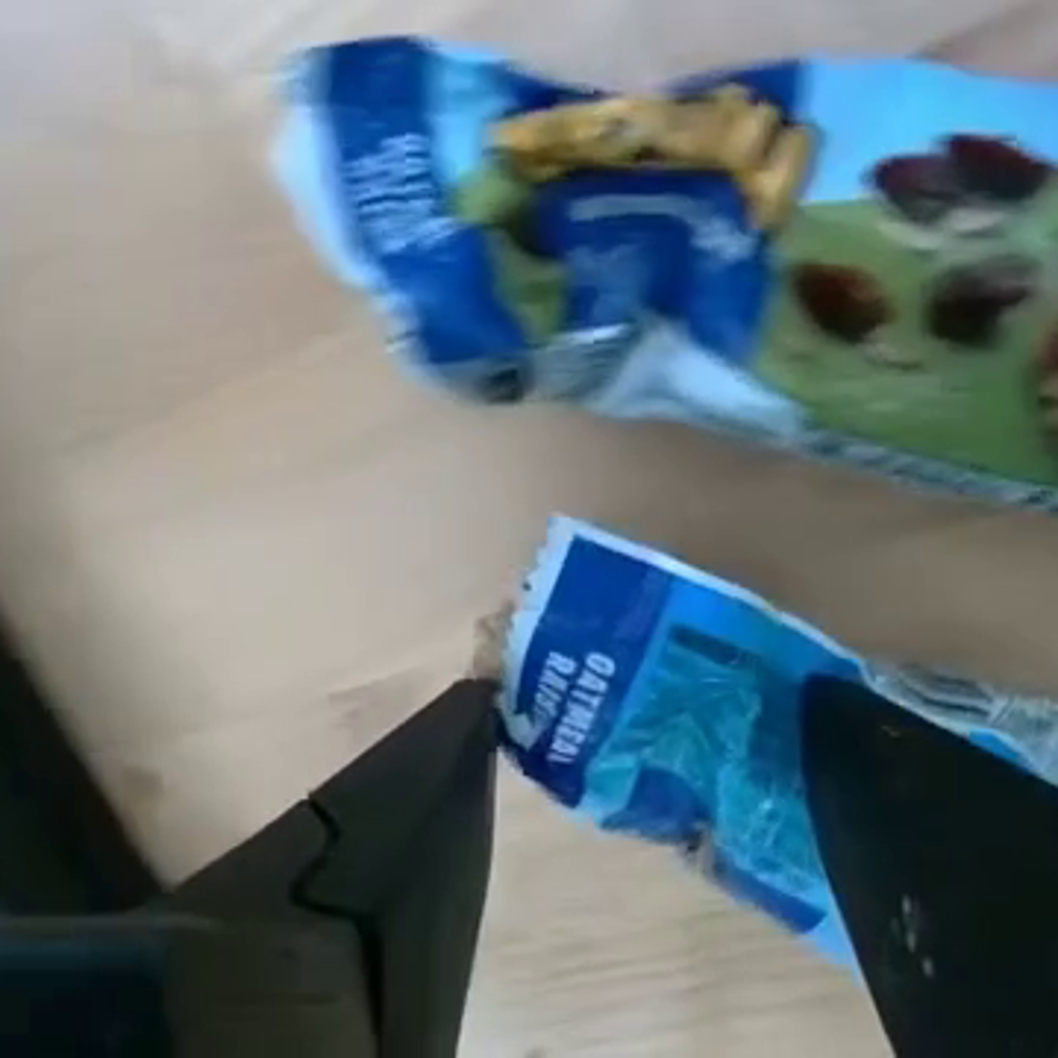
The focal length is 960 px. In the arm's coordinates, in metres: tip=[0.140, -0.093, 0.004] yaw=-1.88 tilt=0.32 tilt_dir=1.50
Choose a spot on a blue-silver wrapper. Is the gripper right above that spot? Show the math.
Blue-silver wrapper: at (680, 706)
Where the gripper would land: (642, 705)
Gap right in the picture ≈ 0.006 m
Gap up in the picture ≈ 0.005 m
Picture right, in the arm's axes = (cos(yaw), sin(yaw)) = (cos(-1.88), sin(-1.88)) = (-0.304, -0.953)
Picture up, in the arm's axes = (-sin(yaw), cos(yaw)) = (0.953, -0.304)
Move = gap right · picture right + gap up · picture up = 0.006 · (-0.304, -0.953) + 0.005 · (0.953, -0.304) = (0.003, -0.007) m
Target = tip + move = (0.140, -0.093) + (0.003, -0.007) = (0.143, -0.100) m
Distance to move = √(0.003² + (-0.007)²) = 0.008 m
Lined up (within 0.02 m)? 0.008 < 0.02, so yes
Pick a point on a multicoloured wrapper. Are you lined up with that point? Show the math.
Multicoloured wrapper: at (988, 295)
Where the gripper would land: (642, 705)
Gap right in the picture ≈ 0.030 m
Gap up in the picture ≈ 0.046 m
Picture right, in the arm's axes = (cos(yaw), sin(yaw)) = (cos(-1.88), sin(-1.88)) = (-0.304, -0.953)
Picture up, in the arm's axes = (-sin(yaw), cos(yaw)) = (0.953, -0.304)
Move = gap right · picture right + gap up · picture up = 0.030 · (-0.304, -0.953) + 0.046 · (0.953, -0.304) = (0.035, -0.043) m
Target = tip + move = (0.140, -0.093) + (0.035, -0.043) = (0.175, -0.136) m
Distance to move = √(0.035² + (-0.043)²) = 0.055 m
Lined up (within 0.02 m)? 0.055 ≥ 0.02, so no
